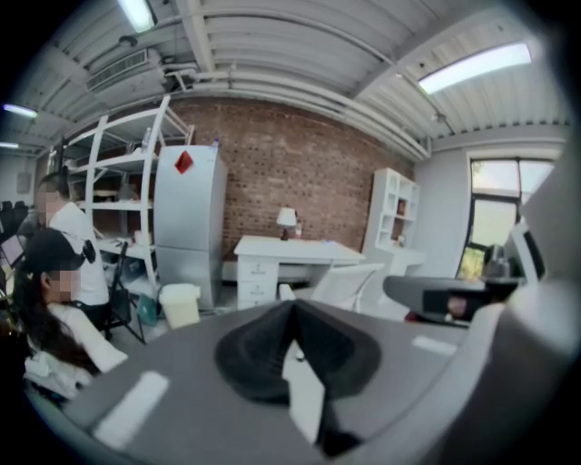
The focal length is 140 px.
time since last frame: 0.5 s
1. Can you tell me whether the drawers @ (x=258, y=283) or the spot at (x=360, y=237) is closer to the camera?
drawers @ (x=258, y=283)
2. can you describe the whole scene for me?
it's a fisheye view of a room with a brick wall, a white desk with a lamp on it, a tall silver fridge and white shelving. two people are on the left, one of them in a dark cap, and there's a window on the right. a dark gripper-like part sits up close at the bottom.
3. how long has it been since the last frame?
it's been 0.5 s since the last frame.
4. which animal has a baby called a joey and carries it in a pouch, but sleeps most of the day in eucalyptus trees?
a koala
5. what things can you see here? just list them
fridge, desk, lamp, shelves, chair, bin, window, two people
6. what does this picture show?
a wide fisheye shot of an office or workshop space with a brick wall, a white desk, a fridge, shelves and two people off to the left.
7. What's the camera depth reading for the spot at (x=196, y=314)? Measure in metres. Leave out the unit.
0.85
